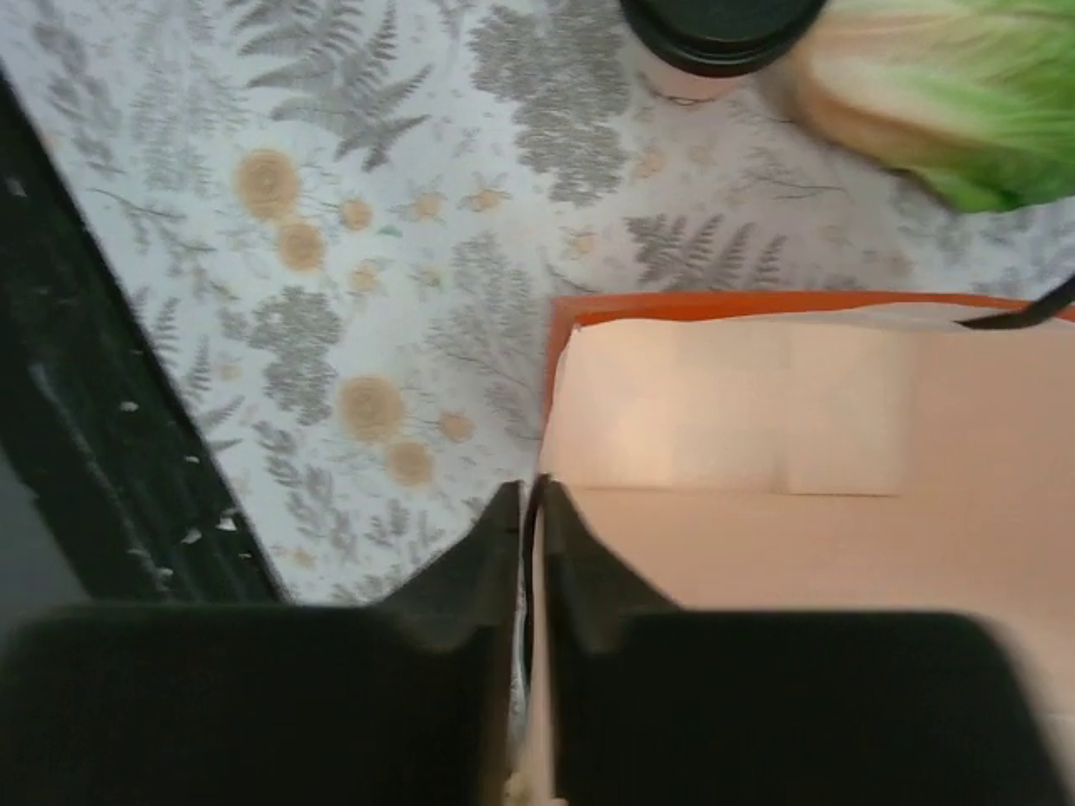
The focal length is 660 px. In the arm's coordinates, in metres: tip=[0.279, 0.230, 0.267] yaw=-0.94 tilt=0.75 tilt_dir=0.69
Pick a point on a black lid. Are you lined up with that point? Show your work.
Black lid: pixel (707, 37)
Where the gripper would land if lowered vertically: (561, 392)
Offset right in the image ≈ 0.059 m
Offset up in the image ≈ 0.150 m
Image right, in the arm's axes = (cos(yaw), sin(yaw)) = (cos(-0.94), sin(-0.94)) = (0.590, -0.808)
Image up, in the arm's axes = (-sin(yaw), cos(yaw)) = (0.808, 0.590)
Move = offset right · image right + offset up · image up = 0.059 · (0.590, -0.808) + 0.150 · (0.808, 0.590) = (0.156, 0.041) m
Target = tip + move = (0.279, 0.230) + (0.156, 0.041) = (0.435, 0.271) m
Length of the move = √(0.156² + 0.041²) = 0.161 m
Lined up (within 0.02 m)? 0.161 ≥ 0.02, so no
